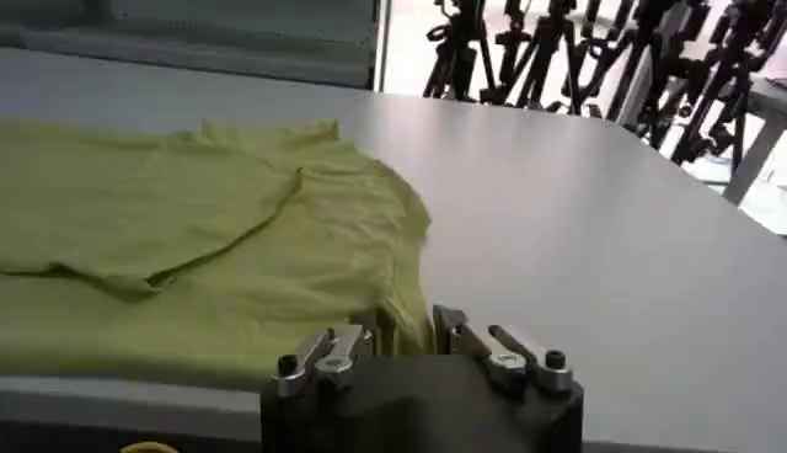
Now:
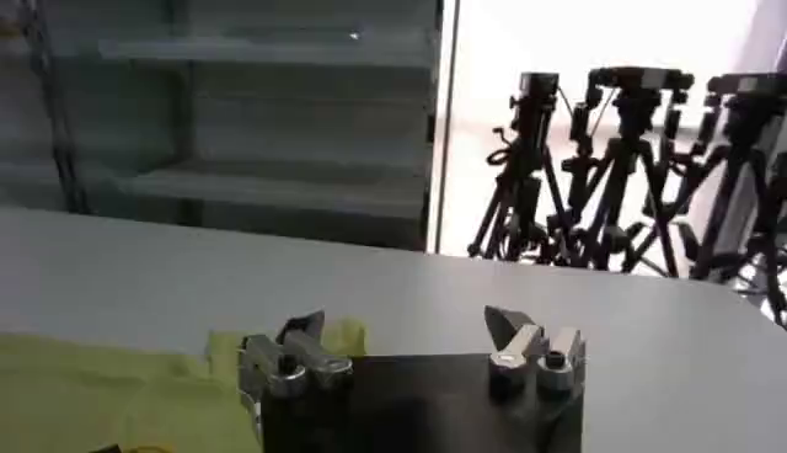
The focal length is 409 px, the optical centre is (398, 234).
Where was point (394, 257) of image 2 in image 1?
[351, 91]
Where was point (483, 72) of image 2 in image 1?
out of view
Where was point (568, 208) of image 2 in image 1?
[499, 84]
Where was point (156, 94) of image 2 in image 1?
out of view
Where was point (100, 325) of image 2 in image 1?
[95, 118]
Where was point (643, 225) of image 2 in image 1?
[561, 104]
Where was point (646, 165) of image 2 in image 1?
[568, 45]
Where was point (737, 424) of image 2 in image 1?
[601, 176]
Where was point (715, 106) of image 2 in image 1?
out of view
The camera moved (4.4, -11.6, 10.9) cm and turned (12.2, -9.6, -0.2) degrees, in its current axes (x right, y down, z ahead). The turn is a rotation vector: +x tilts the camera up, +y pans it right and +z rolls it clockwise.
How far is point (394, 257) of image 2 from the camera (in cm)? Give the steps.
Same point in image 1: (351, 91)
Lens distortion: small
Without the rotation = (351, 91) rotated by (-12.2, 9.6, 0.2) degrees = (421, 184)
Shift in y = 184 - 257 = -73 px
Pixels from centre = 184 - 234 = -50 px
Depth = (focal length · move down - pixels from centre · move ahead) / shift = (409 · (-11.6) - (-50) · 10.9) / (-73) = (-4744.4 - (-545)) / (-73) = -4199.4 / (-73) = 57.5 cm
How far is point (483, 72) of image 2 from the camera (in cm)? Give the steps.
Same point in image 1: out of view, so can't triangulate
Estimated depth ≈ 132.6 cm
